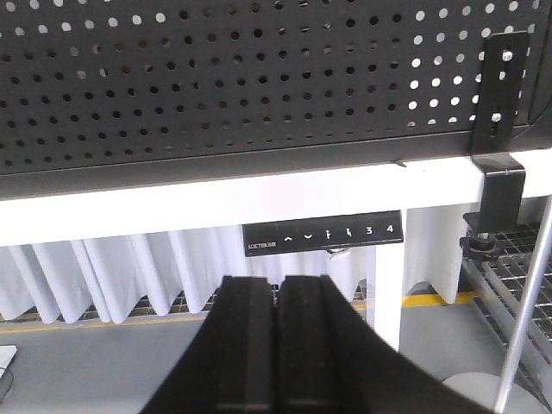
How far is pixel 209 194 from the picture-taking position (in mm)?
350

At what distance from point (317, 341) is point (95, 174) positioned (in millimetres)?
312

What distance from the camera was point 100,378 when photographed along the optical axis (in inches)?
47.76

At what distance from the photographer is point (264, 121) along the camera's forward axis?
334 millimetres

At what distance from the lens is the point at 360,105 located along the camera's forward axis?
1.071ft

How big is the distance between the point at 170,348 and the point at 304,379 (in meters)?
1.32

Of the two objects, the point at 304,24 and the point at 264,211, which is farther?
the point at 264,211

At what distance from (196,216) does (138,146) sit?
7.2cm

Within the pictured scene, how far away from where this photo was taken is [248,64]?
1.014 feet

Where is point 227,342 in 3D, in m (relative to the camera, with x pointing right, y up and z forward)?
(-0.009, -0.029, 0.083)

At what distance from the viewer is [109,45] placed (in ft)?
0.99

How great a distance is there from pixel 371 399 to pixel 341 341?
0.02m

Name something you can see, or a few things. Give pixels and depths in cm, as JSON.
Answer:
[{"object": "height control panel", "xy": [323, 234], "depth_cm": 34.6}]

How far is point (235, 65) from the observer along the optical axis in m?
0.31

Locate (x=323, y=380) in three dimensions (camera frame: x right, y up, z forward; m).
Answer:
(0.008, -0.032, 0.074)

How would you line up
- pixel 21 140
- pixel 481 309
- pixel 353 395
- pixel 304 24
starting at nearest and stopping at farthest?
pixel 353 395 < pixel 304 24 < pixel 21 140 < pixel 481 309

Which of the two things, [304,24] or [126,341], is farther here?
[126,341]

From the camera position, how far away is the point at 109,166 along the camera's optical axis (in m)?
0.35
